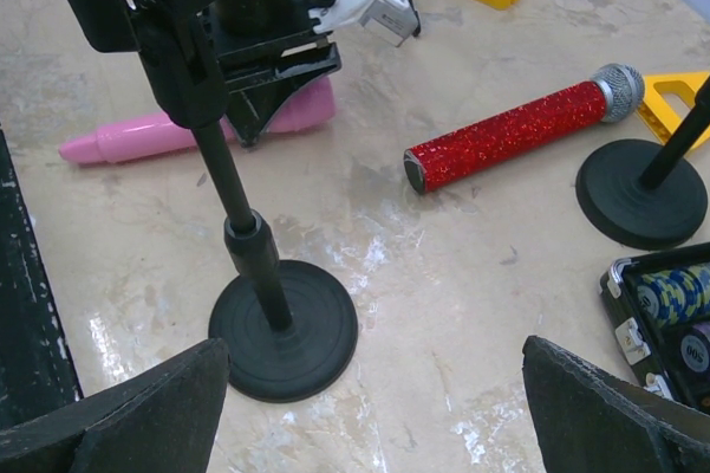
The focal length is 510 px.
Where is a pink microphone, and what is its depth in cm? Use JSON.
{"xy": [144, 137], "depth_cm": 43.0}
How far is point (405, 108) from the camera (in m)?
0.488
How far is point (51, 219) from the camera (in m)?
0.425
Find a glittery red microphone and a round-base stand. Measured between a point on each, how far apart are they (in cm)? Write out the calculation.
Glittery red microphone: pixel (599, 99), depth ≈ 44.7 cm
Round-base stand: pixel (645, 218), depth ≈ 42.2 cm
Gap across the image ≈ 11.0 cm
Depth gap = 44.7 - 42.2 = 2.5 cm
Total distance = √(gap across the image² + depth gap²) = √(11.0² + 2.5²) = 11.3 cm
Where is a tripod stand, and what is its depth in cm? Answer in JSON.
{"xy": [282, 321], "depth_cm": 35.8}
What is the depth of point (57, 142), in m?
0.460
